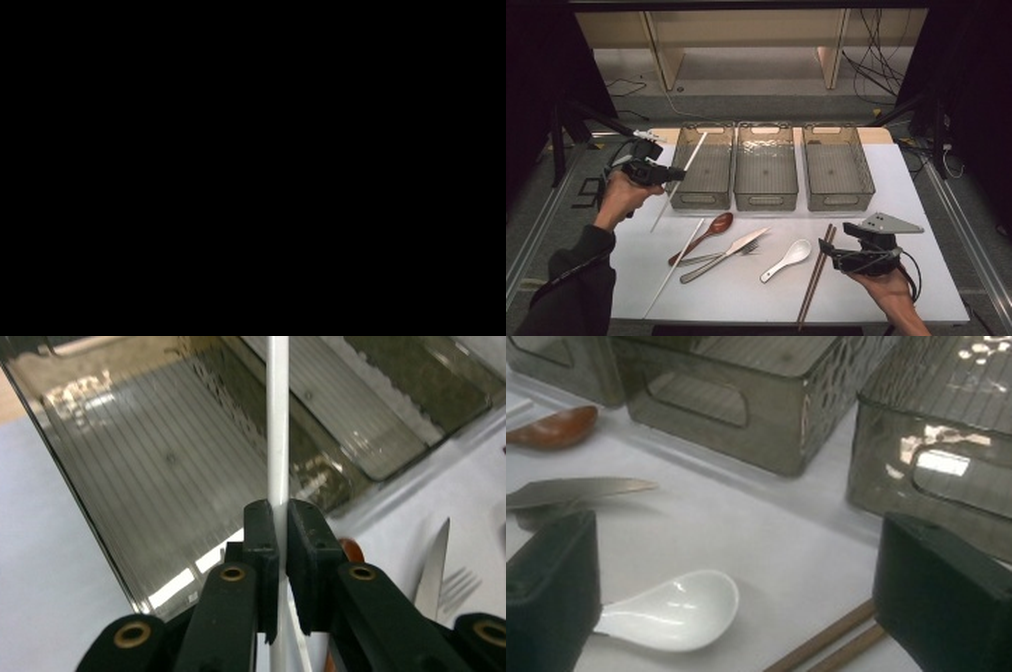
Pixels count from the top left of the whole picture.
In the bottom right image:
Operator: how wide the white spoon at (674,615) is? Reply in plain English.
Robot: Width-wise, the white spoon at (674,615) comes in at 0.038 m.
Operator: If you measured the white spoon at (674,615) with a tape, what would you get along its longest side? Reply in plain English.
Robot: Measured along its longest side, the white spoon at (674,615) is about 0.067 m.
